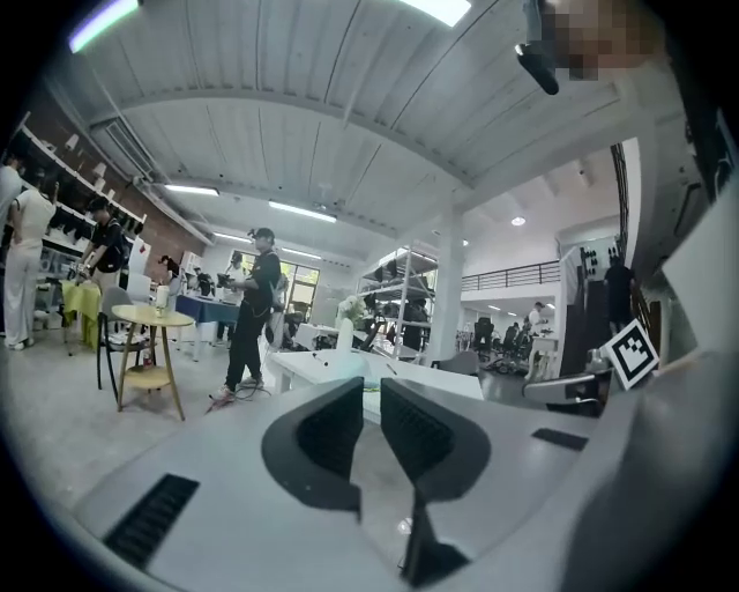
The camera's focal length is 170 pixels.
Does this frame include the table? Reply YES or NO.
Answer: YES
